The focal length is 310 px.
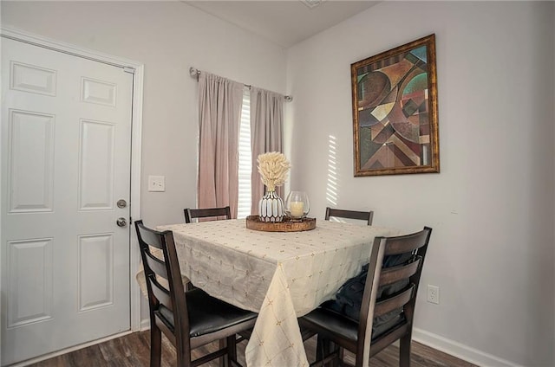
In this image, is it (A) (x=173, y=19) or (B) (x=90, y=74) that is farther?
(A) (x=173, y=19)

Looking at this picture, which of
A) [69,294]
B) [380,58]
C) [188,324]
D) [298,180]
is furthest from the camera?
[298,180]

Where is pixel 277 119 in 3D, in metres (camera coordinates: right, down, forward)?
(0.00, -0.68, 3.26)

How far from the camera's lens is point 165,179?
2477mm

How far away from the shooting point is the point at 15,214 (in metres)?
1.89

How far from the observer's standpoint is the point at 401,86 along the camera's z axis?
238 cm

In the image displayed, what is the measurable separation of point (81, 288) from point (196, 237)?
49.9 inches

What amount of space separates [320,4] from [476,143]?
169 centimetres

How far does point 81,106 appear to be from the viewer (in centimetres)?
211

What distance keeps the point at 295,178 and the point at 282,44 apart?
1.48m

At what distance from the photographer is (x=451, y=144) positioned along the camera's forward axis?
2125 millimetres

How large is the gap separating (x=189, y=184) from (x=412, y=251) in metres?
1.90

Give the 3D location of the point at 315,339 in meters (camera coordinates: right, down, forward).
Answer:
(0.28, 1.16, 2.27)

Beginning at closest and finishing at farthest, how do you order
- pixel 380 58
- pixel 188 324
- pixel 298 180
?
pixel 188 324, pixel 380 58, pixel 298 180

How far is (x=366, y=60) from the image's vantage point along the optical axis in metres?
2.63

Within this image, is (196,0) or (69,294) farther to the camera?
(196,0)

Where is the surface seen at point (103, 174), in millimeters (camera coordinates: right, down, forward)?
(-1252, -66, 2203)

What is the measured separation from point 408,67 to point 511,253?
147 centimetres

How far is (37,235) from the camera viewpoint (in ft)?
6.44

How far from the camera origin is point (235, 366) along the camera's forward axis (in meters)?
1.47

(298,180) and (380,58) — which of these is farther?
(298,180)

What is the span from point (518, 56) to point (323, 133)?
60.9 inches

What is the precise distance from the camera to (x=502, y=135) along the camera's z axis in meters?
1.90
